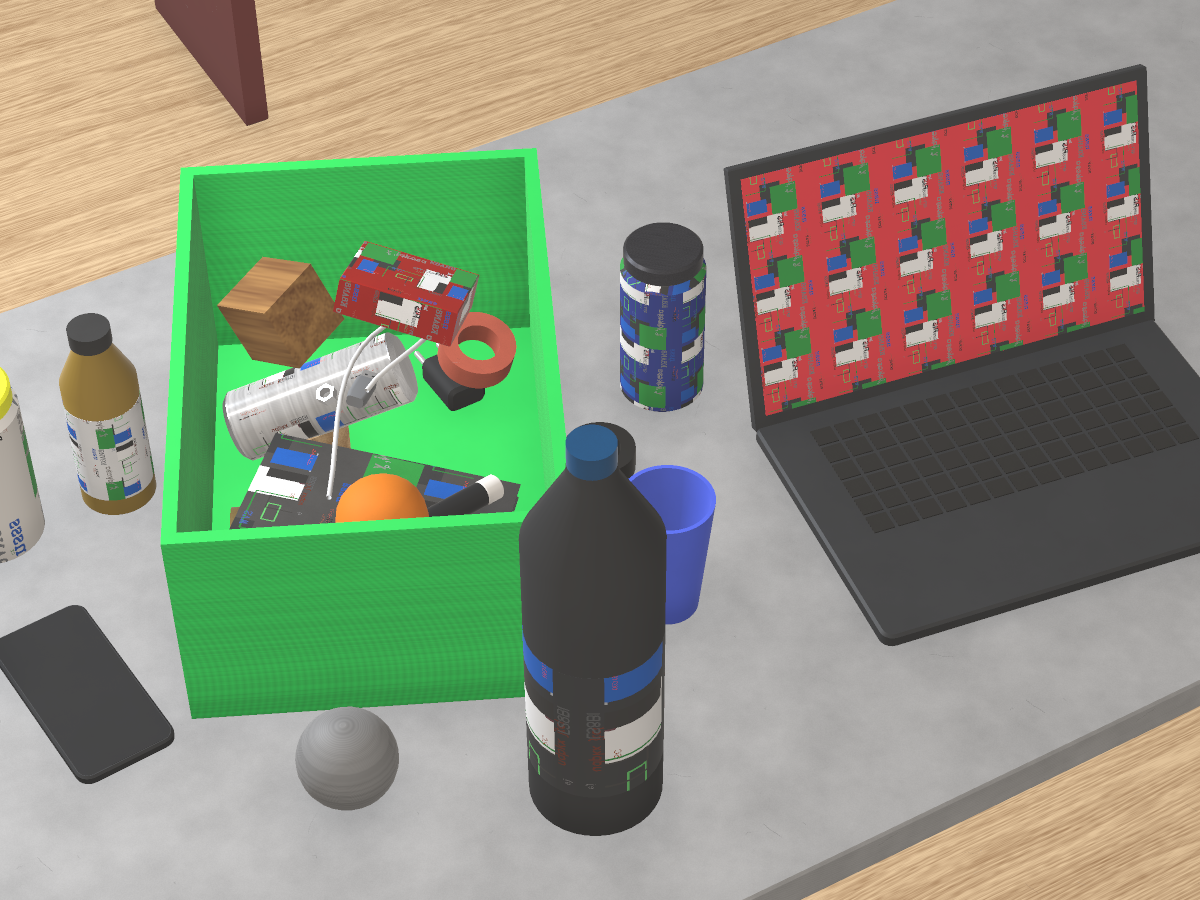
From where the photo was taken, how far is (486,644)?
1.735 m

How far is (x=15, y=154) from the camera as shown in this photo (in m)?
3.281

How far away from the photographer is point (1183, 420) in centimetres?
194.4

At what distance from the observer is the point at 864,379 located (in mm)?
1957

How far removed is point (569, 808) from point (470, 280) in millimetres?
402

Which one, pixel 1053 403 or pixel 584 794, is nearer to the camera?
pixel 584 794

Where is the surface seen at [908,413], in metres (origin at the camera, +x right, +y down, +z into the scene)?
(0.229, -0.027, 1.952)

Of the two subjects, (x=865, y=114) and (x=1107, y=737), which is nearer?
(x=1107, y=737)

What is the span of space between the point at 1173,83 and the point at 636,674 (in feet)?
3.067

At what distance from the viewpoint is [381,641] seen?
1.724 meters

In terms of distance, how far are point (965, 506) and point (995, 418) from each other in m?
0.097

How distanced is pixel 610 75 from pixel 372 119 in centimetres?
31.5

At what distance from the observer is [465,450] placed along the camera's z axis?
194.1 centimetres

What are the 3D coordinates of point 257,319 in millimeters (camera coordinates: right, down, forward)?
(-244, -93, 1871)

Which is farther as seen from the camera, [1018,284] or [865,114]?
[865,114]

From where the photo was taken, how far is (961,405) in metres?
1.957

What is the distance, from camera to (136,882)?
5.472 feet
